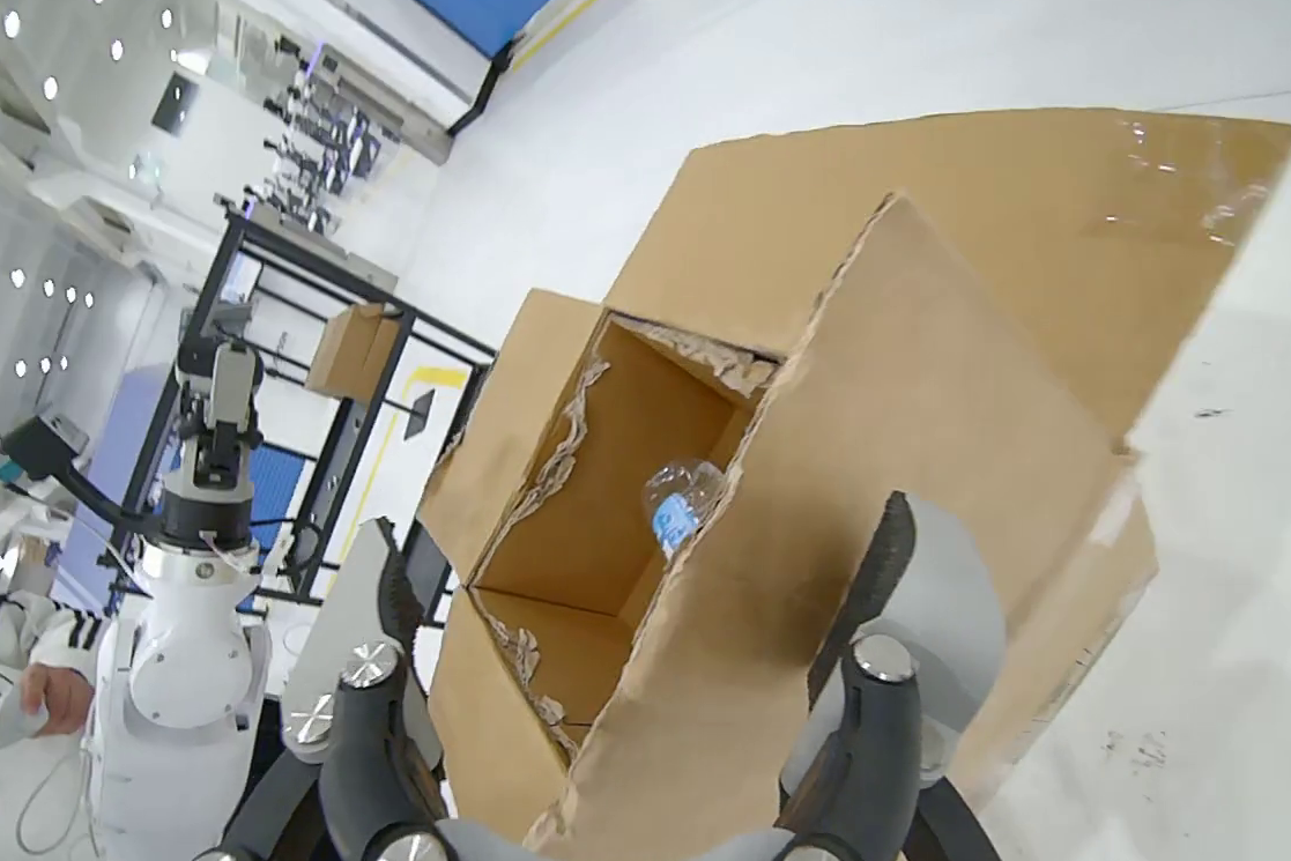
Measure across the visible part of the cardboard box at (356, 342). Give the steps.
Physical size ≈ 23.5 cm
Edges: (336, 396), (372, 304)
Size in pixels = √((372 - 336)² + (396 - 304)²) = 99 px
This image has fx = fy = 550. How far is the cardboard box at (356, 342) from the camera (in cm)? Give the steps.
Distance = focal length · physical size / size in pixels = 550 · 23.5 / 99 = 130.6 cm
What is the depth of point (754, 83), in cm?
163.5
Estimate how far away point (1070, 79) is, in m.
0.923
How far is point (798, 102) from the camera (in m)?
1.469
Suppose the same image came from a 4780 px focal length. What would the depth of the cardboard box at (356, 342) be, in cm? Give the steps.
Distance = focal length · physical size / size in pixels = 4780 · 23.5 / 99 = 1134.6 cm
